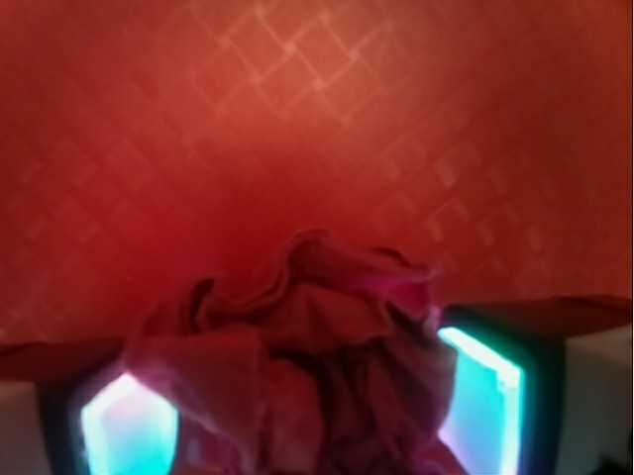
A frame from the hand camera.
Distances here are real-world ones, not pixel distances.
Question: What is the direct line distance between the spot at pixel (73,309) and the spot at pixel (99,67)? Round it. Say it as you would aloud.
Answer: Five centimetres.

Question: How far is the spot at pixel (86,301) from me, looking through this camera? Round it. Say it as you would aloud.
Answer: Seven centimetres.

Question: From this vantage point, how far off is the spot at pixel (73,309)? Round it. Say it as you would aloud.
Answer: Seven centimetres.

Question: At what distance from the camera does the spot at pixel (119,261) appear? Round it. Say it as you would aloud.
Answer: Seven centimetres.

